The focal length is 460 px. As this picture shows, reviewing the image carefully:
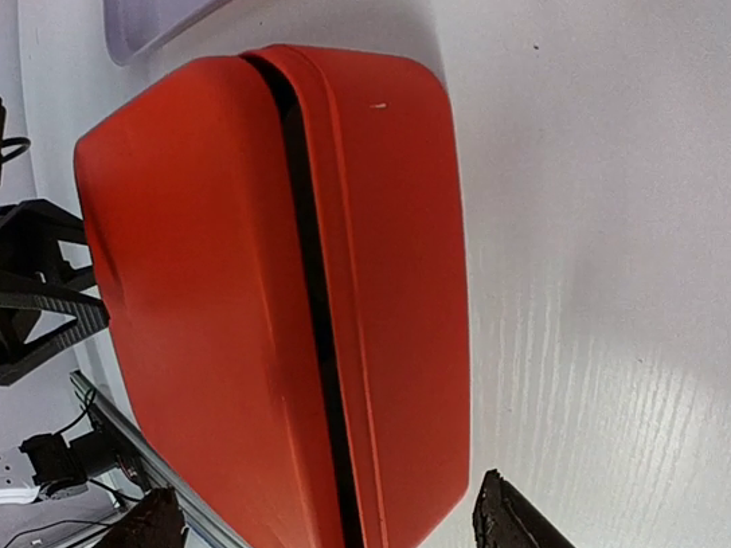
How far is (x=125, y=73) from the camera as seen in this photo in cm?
27.2

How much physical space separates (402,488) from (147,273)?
0.377 ft

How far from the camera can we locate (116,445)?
548 mm

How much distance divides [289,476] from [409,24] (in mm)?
143

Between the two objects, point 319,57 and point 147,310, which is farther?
point 147,310

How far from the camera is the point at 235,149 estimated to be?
9.5cm

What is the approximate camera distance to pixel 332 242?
0.350ft

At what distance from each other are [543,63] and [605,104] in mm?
21

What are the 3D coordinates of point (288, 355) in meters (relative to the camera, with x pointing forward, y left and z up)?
(0.109, 0.018, -0.020)

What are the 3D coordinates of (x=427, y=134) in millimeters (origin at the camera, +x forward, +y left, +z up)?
(128, -18, 40)

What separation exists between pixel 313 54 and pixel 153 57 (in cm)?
20.0

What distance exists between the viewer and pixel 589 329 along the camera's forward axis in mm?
127

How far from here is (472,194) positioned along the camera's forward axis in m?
0.14

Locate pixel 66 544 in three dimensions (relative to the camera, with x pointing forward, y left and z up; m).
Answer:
(0.644, 0.560, -0.520)

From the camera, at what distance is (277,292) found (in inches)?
4.10

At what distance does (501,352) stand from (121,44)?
29.9 centimetres

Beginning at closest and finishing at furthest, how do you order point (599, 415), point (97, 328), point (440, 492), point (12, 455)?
point (599, 415), point (440, 492), point (97, 328), point (12, 455)

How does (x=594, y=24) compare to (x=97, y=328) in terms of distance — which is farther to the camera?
(x=97, y=328)

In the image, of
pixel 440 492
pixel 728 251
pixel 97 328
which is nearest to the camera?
pixel 728 251

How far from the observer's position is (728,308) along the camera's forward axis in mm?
97

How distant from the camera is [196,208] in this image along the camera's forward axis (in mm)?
113

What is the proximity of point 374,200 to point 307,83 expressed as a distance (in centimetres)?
3.3

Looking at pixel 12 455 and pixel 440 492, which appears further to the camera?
pixel 12 455
